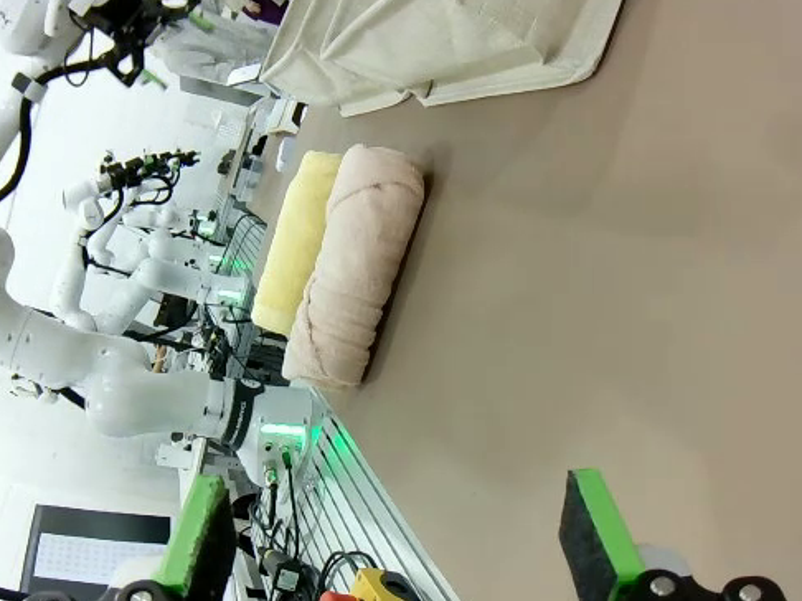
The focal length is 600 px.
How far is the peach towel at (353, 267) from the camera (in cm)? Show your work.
Real span ≈ 7.0 cm
Endpoints: (318, 257), (395, 281)
Apparent span = sqrt((395 - 318)^2 + (281 - 257)^2) = 81 px
Distance = focal length * real span / apparent span = 600 * 7.0 / 81 = 51.9 cm
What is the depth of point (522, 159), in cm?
39.0
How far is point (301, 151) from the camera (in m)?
1.06
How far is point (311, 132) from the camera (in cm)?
103.3
